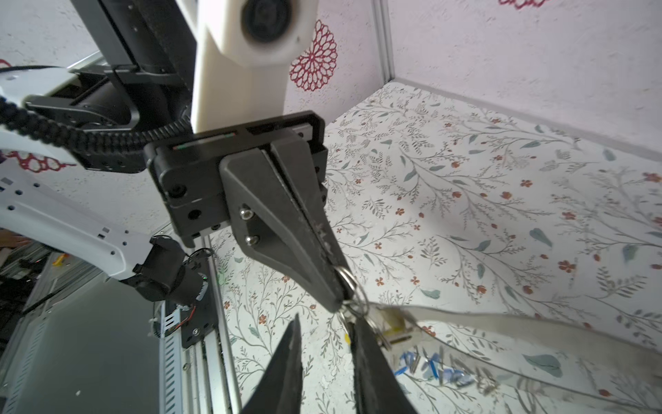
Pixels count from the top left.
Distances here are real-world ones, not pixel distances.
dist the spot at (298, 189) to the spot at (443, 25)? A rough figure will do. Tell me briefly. approx 0.67 meters
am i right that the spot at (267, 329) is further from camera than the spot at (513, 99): No.
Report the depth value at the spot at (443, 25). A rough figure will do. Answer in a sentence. The spot at (443, 25) sits about 0.56 meters away.
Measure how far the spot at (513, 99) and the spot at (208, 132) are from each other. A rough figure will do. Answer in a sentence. It comes to 0.65 meters.
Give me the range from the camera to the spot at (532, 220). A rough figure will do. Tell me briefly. Depth: 0.36 meters.
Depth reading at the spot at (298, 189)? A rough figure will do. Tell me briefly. Somewhere near 0.11 meters.
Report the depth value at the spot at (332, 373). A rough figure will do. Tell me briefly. Close to 0.32 meters.
